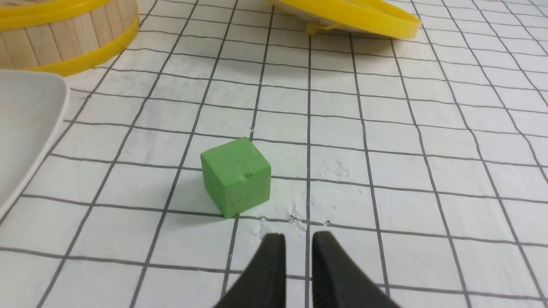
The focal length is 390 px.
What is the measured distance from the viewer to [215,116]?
33.4 cm

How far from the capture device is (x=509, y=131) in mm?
345

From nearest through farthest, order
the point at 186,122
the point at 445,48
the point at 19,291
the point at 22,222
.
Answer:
the point at 19,291 < the point at 22,222 < the point at 186,122 < the point at 445,48

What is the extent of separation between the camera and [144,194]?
26.8cm

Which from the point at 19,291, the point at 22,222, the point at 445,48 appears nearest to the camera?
the point at 19,291

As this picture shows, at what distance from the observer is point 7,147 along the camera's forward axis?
282mm

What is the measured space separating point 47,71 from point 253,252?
25.9 cm

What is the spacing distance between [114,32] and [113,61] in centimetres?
2.8

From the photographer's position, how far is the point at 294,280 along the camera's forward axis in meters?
0.229

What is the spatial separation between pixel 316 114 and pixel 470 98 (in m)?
0.159

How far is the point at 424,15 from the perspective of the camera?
51.5 cm

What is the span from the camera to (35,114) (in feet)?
0.997

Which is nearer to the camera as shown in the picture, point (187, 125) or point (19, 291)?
point (19, 291)

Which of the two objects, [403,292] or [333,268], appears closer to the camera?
[333,268]

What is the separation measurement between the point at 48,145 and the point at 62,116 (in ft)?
0.093

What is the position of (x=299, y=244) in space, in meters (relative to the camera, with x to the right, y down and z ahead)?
(0.011, 0.053, 0.247)

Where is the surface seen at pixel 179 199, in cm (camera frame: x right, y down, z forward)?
(-7.1, 2.7, 26.7)

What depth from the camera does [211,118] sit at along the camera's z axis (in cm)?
33.2

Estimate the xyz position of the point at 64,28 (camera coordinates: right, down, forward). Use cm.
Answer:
(-18.7, -11.4, 33.6)

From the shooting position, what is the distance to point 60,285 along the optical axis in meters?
0.218

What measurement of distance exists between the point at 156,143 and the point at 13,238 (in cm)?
11.2

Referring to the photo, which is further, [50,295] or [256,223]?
[256,223]

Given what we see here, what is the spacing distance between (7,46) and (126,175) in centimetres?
15.9
